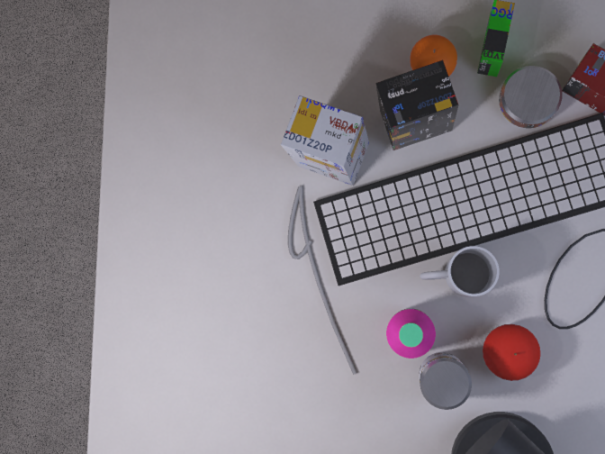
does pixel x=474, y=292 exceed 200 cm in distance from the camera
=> no
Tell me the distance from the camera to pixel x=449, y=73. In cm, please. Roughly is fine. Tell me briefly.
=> About 113 cm.
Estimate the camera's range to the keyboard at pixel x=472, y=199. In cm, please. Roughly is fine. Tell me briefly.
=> Roughly 114 cm.
